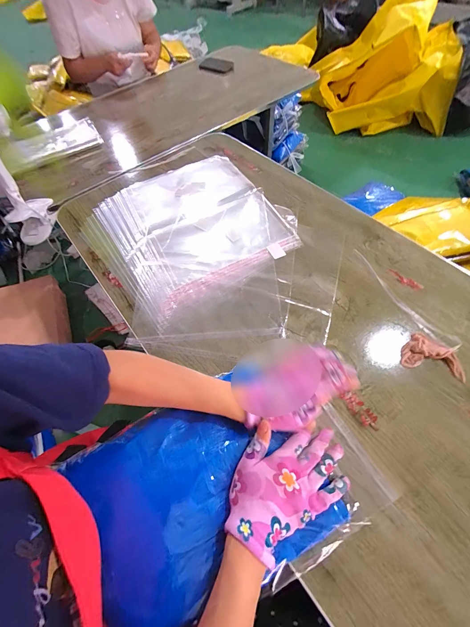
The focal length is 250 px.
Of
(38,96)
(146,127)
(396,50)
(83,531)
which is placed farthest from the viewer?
(38,96)

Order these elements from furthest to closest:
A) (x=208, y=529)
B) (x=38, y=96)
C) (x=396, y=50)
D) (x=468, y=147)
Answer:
(x=38, y=96) → (x=468, y=147) → (x=396, y=50) → (x=208, y=529)

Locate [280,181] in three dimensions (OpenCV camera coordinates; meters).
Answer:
(0.126, -0.367, 0.707)

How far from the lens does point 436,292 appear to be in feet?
1.628

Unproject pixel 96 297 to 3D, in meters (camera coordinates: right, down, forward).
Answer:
(-0.608, -0.071, 1.118)

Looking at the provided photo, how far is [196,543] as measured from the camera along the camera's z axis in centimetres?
29.3

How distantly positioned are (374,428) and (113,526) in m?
0.374

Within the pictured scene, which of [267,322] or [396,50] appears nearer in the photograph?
[267,322]

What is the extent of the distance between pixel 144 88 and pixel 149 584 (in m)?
1.642

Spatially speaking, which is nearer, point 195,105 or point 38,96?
point 195,105

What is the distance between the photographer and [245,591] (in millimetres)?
261

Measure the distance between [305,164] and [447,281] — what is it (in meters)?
1.255

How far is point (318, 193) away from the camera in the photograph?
0.679 metres

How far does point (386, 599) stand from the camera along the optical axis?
0.968 feet

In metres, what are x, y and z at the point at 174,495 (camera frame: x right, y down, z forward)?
(-0.074, 0.224, 0.313)

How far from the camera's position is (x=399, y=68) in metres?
1.474

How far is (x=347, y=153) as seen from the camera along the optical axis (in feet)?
4.914

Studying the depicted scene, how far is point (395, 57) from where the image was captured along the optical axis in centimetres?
143.9

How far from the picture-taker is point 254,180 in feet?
2.432

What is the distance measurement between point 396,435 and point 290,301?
27.7 centimetres

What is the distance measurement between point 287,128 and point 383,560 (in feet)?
5.165

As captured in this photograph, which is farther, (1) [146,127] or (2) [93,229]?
(1) [146,127]

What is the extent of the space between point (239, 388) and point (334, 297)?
0.896 ft
